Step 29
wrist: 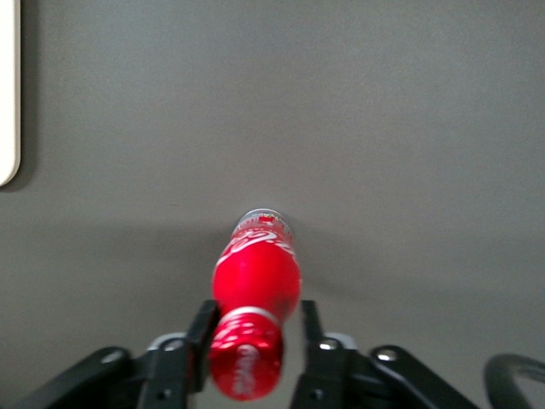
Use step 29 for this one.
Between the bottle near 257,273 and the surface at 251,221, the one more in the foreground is the bottle near 257,273.
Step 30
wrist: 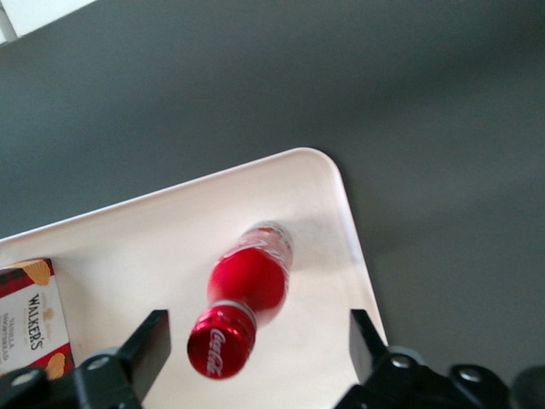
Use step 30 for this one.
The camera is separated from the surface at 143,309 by 330 mm.
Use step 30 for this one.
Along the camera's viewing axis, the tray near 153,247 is 324 mm out.
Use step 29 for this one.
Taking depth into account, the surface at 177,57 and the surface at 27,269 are 239 mm apart.
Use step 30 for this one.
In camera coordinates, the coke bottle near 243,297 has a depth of 170 mm.
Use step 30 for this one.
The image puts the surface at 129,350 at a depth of 110 mm.
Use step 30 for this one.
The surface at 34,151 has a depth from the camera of 325 mm.
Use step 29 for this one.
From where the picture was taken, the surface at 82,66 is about 276 mm away.
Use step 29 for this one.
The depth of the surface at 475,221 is 287 mm.
